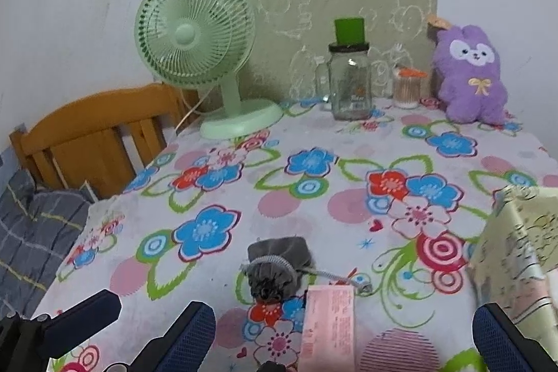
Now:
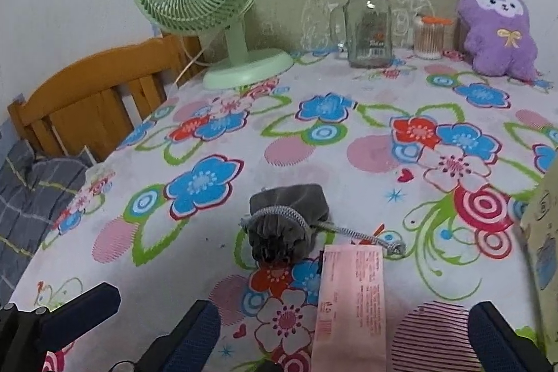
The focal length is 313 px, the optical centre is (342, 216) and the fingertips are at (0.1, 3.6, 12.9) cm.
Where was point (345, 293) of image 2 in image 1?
[323, 322]
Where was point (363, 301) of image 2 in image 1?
[337, 328]
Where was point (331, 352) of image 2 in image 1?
[312, 367]
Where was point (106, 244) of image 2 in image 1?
[122, 280]
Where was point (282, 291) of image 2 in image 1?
[274, 322]
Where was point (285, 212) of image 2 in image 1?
[277, 260]
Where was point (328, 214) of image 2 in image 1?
[310, 261]
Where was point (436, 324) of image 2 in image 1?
[395, 346]
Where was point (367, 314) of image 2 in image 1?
[340, 339]
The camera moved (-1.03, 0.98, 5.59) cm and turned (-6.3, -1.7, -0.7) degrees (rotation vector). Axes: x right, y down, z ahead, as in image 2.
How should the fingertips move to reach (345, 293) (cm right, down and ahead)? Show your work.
Match in image 1: (323, 322)
Lens distortion: too large to triangulate
Estimated depth ≈ 18.1 cm
Right of the camera = (x − centre x) × depth ÷ focal length = (345 − 342) × 18.1 ÷ 313 = 0.2 cm
Down from the camera = (y − centre y) × depth ÷ focal length = (293 − 216) × 18.1 ÷ 313 = 4.5 cm
From the fingertips = (right, down, depth) − fingertips = (0.2, 4.5, 18.1) − (0.1, 3.6, 12.9) = (0.1, 0.9, 5.2) cm
Between the fingers? no
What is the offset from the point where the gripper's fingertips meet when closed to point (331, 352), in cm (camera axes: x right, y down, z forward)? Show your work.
Match in image 1: (312, 367)
Lens distortion: too large to triangulate
Estimated depth ≈ 15.6 cm
Right of the camera ≈ -0.6 cm
Down from the camera ≈ 7.3 cm
From the fingertips = (right, down, depth) − fingertips = (-0.6, 7.3, 15.6) − (0.1, 3.6, 12.9) = (-0.7, 3.7, 2.7) cm
Between the fingers? no
